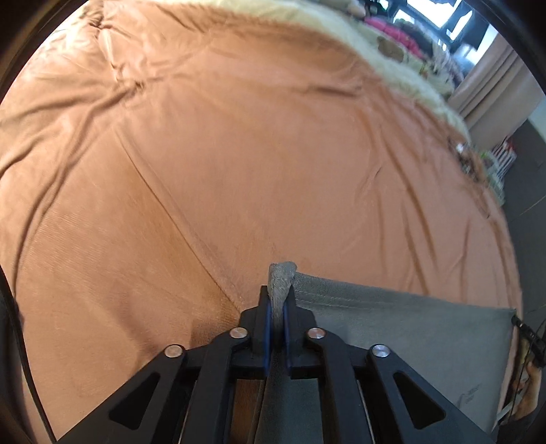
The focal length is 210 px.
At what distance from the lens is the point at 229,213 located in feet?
0.514

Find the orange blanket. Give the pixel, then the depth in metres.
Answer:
[205, 153], 0.176 metres

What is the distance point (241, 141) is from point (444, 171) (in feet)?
1.413

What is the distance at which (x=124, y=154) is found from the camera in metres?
0.152

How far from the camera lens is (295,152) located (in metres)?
0.209

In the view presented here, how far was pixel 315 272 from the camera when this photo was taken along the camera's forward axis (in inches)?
6.20

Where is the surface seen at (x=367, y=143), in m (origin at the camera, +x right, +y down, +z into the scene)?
(0.139, -0.138, 0.267)

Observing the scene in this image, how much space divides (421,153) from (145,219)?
0.463m

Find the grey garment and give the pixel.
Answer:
(392, 328)

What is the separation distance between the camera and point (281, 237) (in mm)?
161

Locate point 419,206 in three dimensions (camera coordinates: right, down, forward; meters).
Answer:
(0.209, -0.043, 0.245)

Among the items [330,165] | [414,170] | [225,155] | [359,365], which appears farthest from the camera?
[414,170]

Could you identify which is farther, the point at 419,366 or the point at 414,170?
the point at 414,170

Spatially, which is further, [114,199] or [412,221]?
[412,221]

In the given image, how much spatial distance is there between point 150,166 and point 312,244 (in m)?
0.155

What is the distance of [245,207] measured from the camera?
6.43 inches

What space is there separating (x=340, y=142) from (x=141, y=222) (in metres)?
0.244

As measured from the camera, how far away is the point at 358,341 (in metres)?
0.137

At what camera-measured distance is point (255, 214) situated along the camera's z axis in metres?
0.163
